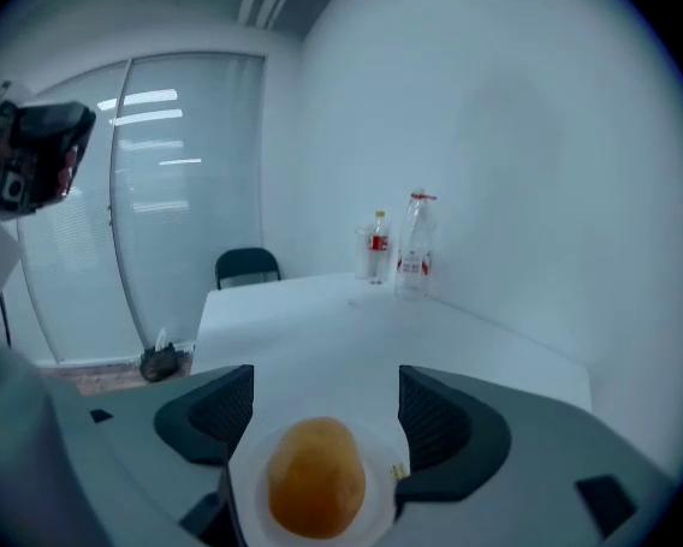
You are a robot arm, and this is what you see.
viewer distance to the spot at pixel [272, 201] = 1.303 m
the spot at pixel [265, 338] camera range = 0.321 m
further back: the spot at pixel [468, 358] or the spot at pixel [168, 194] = the spot at pixel [168, 194]
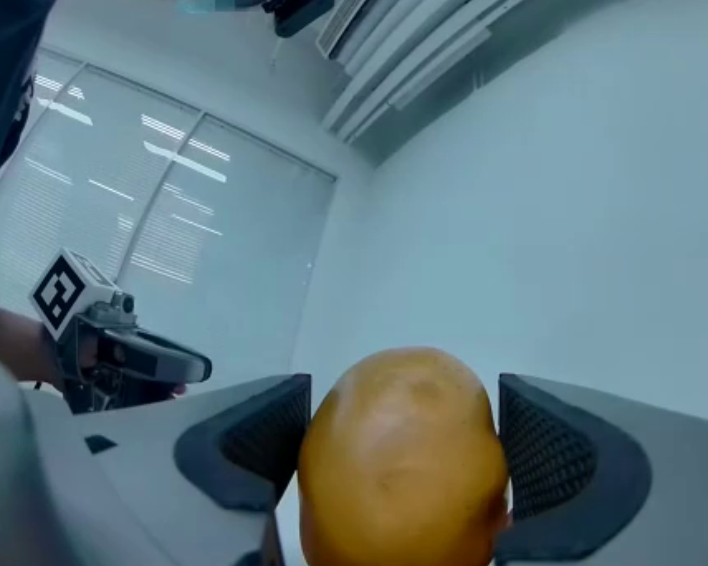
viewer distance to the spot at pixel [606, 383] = 0.418 m
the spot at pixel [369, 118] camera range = 1.718 m
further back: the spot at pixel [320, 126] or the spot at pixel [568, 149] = the spot at pixel [320, 126]
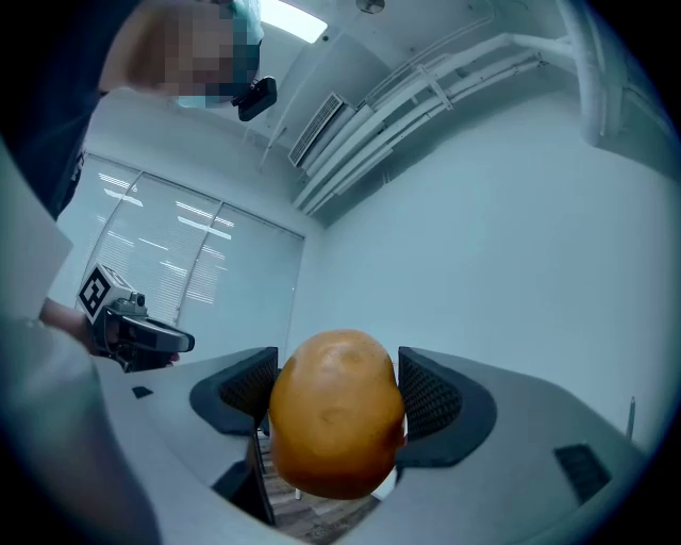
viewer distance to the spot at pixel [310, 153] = 1.590 m
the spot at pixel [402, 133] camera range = 1.172 m
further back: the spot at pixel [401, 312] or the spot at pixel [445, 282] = the spot at pixel [401, 312]
